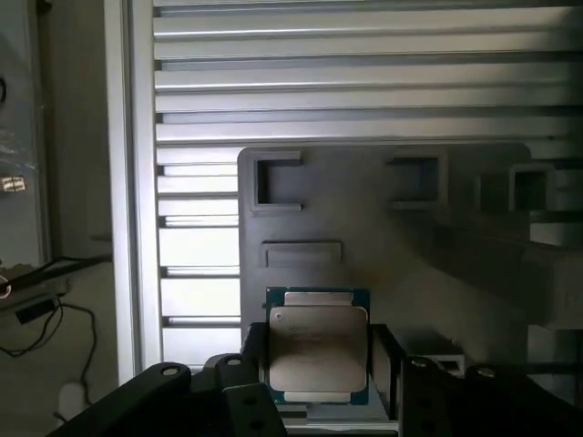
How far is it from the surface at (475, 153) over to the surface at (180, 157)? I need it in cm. 21.8 cm.
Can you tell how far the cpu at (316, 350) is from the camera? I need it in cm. 14.0 cm.
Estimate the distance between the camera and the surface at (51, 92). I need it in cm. 109.5 cm.
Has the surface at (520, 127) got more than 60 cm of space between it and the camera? No.
